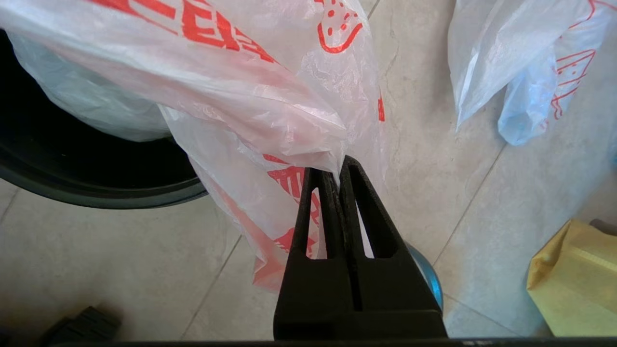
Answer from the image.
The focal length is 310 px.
Q: Along the viewing direction, how far away is pixel x=403, y=168, in millimeters? Number only.
A: 493
Q: Along the viewing direction, how far away is pixel x=141, y=234, in millimeters? Number only.
A: 461
Q: Along the viewing direction, how far away is pixel x=107, y=255, in millimeters? Number only.
A: 459
Q: Along the viewing direction, how far away is pixel x=569, y=125, in millimeters? Number only.
A: 517
Q: Along the viewing direction, how far away is pixel x=564, y=180, in millimeters? Number only.
A: 527
Q: Along the viewing direction, how far away is pixel x=45, y=311, in millimeters? Number only.
A: 454
Q: what depth is pixel x=430, y=125 at
I need it in millimeters. Number only.
A: 491
